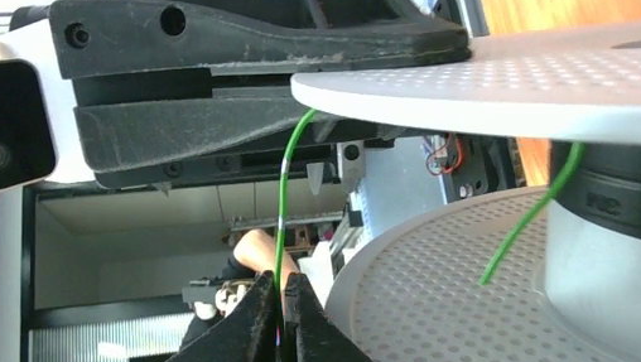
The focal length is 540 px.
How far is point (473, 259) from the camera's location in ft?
0.528

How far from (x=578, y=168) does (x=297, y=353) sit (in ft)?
0.237

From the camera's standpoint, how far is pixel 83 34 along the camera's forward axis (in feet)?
0.528

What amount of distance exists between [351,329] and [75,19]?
0.117 metres

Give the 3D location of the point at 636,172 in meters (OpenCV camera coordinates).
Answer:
(0.059, -0.002, 0.102)

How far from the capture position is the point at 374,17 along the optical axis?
0.571ft

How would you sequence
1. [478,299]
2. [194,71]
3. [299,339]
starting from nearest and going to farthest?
[299,339]
[478,299]
[194,71]

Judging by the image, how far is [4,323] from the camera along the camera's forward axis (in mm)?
3624

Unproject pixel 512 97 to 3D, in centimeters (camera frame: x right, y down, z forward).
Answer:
(2.3, -1.0, 6.5)

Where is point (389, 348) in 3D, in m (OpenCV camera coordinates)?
(0.017, 0.041, 0.131)

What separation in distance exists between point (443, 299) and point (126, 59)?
11.2 cm

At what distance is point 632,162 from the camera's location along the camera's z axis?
10.2 centimetres

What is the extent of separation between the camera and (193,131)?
0.158m

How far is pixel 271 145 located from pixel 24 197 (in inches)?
171.22

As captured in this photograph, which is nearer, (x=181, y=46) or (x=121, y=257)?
(x=181, y=46)

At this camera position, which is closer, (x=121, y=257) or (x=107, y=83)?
(x=107, y=83)

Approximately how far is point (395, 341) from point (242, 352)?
0.058 metres

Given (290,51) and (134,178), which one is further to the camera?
(134,178)

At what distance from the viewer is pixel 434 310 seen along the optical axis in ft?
0.463

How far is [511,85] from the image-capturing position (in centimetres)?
7.5

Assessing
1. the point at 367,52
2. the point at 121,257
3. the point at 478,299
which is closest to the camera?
the point at 367,52

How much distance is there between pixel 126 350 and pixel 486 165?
3.801m

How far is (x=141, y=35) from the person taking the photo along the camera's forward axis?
154mm
